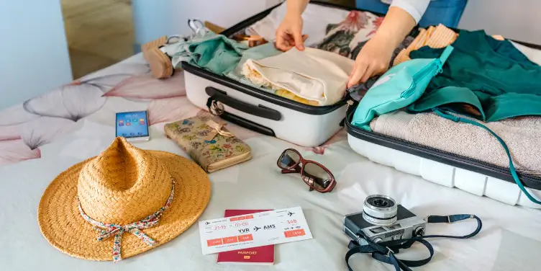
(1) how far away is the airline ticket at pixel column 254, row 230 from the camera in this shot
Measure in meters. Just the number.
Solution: 1.253
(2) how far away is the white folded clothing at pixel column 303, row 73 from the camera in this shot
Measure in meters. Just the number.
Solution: 1.502
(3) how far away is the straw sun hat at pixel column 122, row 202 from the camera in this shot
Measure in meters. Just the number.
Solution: 1.199
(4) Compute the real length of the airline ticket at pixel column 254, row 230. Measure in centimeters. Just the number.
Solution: 18.2
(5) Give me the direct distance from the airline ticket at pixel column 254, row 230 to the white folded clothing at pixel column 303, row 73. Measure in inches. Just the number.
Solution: 15.4
